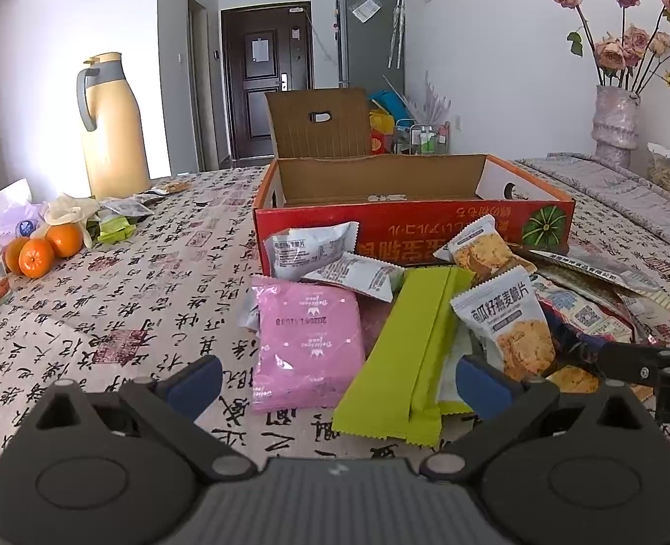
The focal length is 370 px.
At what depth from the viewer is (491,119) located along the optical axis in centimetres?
152.1

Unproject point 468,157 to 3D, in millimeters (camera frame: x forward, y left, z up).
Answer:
(510, -201, 173)

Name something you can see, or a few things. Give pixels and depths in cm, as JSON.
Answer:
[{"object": "table", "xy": [101, 312], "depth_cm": 29.5}, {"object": "tall yellow thermos", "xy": [111, 131], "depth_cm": 57.7}, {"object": "pink packet", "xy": [308, 341], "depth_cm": 21.3}, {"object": "oat crisp packet", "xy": [511, 323], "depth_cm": 19.9}, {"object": "red cardboard box", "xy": [410, 227], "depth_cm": 31.8}, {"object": "green packet", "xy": [410, 357], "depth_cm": 18.1}]

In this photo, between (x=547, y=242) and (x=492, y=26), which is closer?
(x=547, y=242)

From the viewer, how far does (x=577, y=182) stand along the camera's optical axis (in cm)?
60.8

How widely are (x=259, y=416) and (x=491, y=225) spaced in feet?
0.76

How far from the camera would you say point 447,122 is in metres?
2.08

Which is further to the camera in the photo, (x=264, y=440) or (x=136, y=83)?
(x=136, y=83)

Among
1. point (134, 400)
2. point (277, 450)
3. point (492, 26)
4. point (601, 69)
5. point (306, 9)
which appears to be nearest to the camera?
point (134, 400)

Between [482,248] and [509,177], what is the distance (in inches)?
9.56

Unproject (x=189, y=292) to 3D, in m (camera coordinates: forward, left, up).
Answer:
(0.324, 0.136, -0.019)

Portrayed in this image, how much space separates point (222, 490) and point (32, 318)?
370mm

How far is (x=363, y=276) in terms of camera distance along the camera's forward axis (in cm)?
24.2

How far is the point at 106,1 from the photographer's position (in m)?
1.84

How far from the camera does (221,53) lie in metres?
3.97

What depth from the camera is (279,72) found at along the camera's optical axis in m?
4.24

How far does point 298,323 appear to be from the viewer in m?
0.22

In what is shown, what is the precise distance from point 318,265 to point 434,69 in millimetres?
2383
